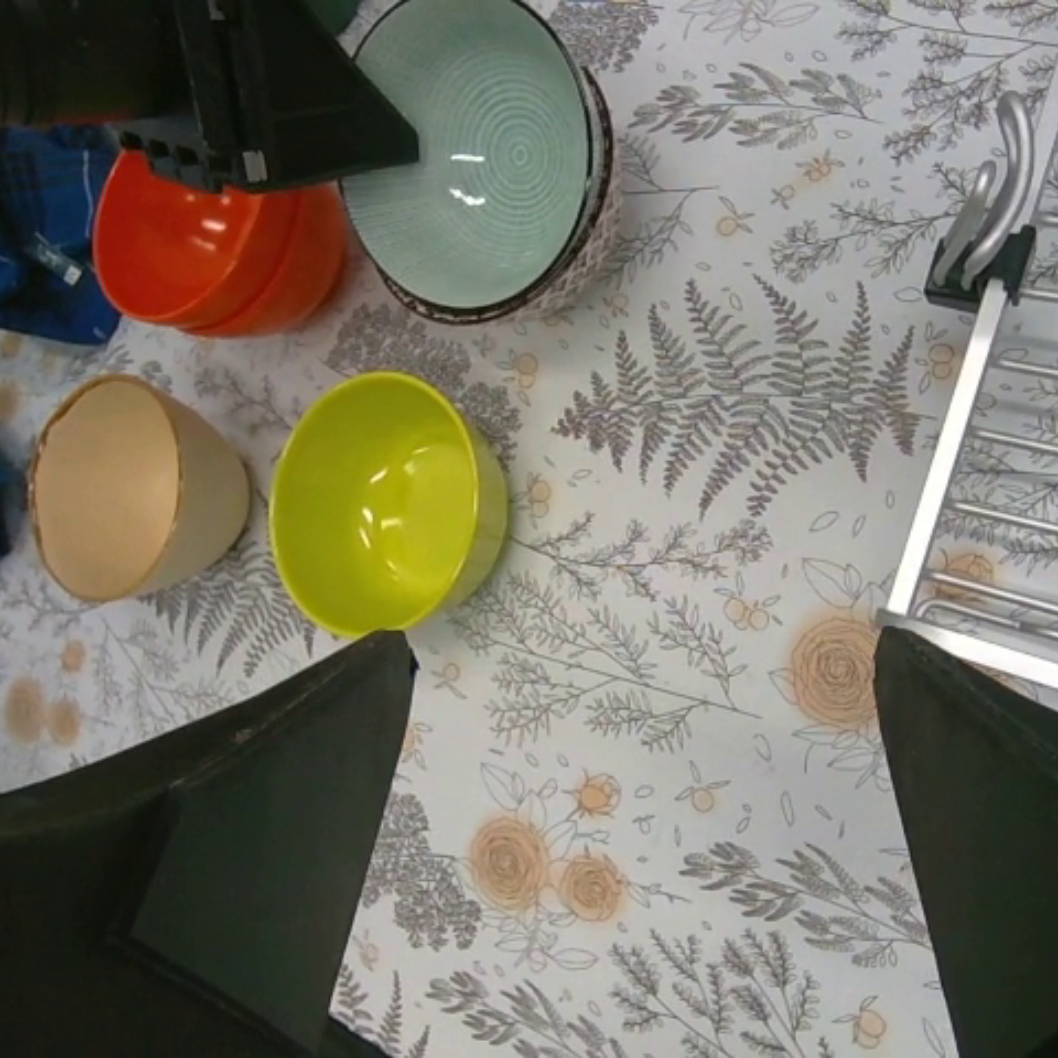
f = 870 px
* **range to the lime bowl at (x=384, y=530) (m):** 0.412
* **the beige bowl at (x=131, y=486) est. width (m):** 0.109
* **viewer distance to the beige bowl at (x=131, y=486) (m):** 0.438
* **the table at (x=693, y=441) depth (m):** 0.360
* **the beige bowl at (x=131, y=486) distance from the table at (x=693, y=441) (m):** 0.294
